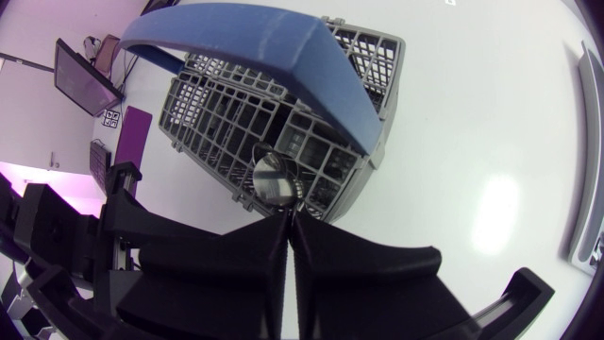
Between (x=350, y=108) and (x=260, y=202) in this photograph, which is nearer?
(x=350, y=108)

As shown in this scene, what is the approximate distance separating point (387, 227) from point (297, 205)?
0.14 meters

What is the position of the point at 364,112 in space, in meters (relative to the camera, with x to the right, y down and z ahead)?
(0.029, -0.019, 0.082)

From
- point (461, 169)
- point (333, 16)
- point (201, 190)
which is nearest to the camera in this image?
point (461, 169)

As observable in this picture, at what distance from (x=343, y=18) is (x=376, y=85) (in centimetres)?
21.9

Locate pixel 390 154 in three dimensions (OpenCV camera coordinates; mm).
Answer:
(107, -5, 219)

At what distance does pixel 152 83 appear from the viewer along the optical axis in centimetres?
48.5

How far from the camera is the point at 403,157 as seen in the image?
21.3 centimetres

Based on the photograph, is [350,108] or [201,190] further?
[201,190]

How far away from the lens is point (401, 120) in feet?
0.71

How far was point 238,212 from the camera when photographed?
29.5cm

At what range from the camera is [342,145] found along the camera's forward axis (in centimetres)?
12.3

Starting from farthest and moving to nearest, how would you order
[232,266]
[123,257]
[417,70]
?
[417,70] > [123,257] > [232,266]

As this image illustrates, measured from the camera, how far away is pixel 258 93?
0.505 ft

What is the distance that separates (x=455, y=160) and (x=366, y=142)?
0.16 metres

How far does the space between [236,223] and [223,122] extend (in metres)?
0.18

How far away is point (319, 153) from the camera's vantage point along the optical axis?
130 millimetres

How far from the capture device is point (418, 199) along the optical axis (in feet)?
0.65

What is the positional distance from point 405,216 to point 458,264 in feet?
0.31

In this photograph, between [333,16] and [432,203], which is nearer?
[432,203]

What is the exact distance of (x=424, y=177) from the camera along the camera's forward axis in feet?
0.66

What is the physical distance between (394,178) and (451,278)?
14.2 centimetres

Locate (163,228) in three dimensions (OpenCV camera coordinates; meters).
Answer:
(-0.078, 0.042, 0.108)
